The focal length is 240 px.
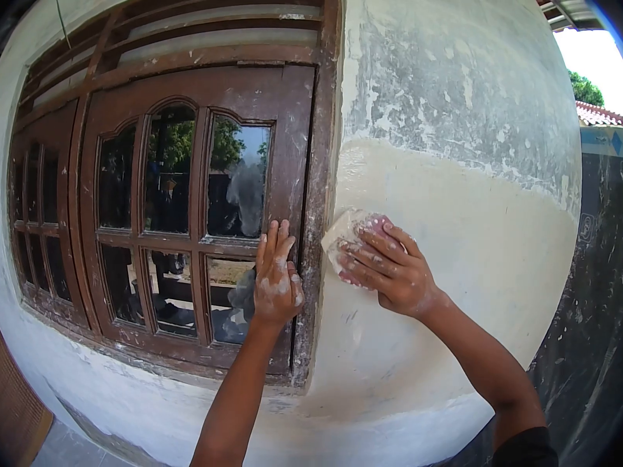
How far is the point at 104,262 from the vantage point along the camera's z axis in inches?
15.11

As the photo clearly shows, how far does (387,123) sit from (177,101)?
0.37 metres

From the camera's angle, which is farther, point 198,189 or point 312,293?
point 312,293

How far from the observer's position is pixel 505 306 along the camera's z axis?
43.0 cm

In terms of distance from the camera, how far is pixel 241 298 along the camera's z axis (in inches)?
16.73

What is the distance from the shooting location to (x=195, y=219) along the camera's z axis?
0.38m

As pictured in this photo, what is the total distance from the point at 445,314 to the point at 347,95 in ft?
1.16

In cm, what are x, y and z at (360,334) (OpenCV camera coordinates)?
(9.1, 18.5, 40.4)

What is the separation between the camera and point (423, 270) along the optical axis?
285 millimetres

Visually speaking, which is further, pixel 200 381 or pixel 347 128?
pixel 200 381

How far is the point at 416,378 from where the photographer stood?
448 millimetres

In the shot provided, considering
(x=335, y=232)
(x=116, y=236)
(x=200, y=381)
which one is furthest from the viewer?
(x=200, y=381)

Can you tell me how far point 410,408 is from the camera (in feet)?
1.55

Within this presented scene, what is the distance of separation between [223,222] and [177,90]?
265mm

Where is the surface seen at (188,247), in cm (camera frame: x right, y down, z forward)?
(-22.0, 2.5, 38.7)

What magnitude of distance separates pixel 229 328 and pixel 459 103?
62.7cm

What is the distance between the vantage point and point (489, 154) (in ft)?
1.17

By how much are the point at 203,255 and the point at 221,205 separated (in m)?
0.10

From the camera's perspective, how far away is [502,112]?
0.34 meters

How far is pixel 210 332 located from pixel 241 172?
32.4cm

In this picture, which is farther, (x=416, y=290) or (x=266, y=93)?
(x=266, y=93)

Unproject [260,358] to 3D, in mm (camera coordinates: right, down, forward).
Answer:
(-78, 193, 328)

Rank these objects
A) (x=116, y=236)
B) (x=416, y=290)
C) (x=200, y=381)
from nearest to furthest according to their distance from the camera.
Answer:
(x=416, y=290) → (x=116, y=236) → (x=200, y=381)
